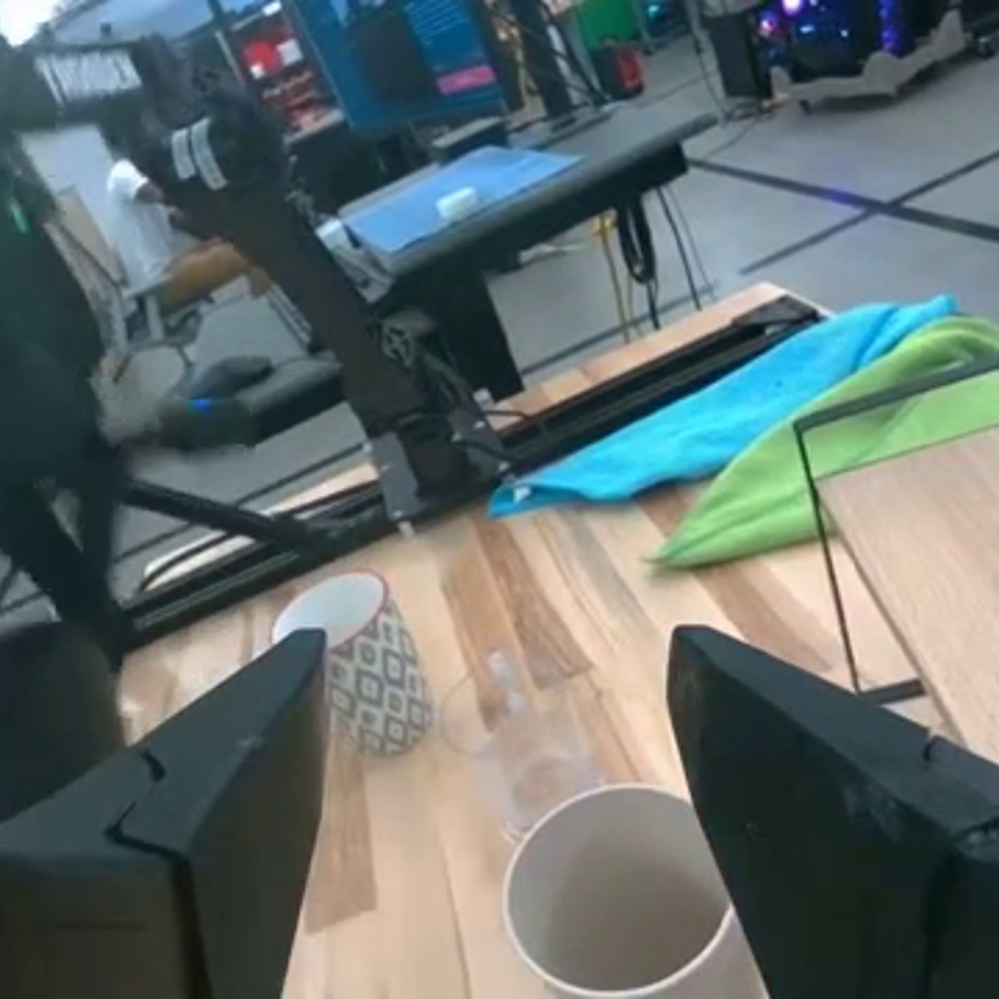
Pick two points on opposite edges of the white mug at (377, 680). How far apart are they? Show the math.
Physical size ≈ 12.8 cm
Opposite edges: (311, 586), (420, 740)
Size in pixels = √((420 - 311)² + (740 - 586)²) = 189 px
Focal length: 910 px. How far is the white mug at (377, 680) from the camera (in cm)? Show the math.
Depth = focal length · physical size / size in pixels = 910 · 12.8 / 189 = 61.6 cm
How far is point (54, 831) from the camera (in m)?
0.061
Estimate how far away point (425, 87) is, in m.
1.143
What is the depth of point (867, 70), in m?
4.392
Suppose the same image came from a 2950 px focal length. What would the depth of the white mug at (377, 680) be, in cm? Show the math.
Depth = focal length · physical size / size in pixels = 2950 · 12.8 / 189 = 199.8 cm
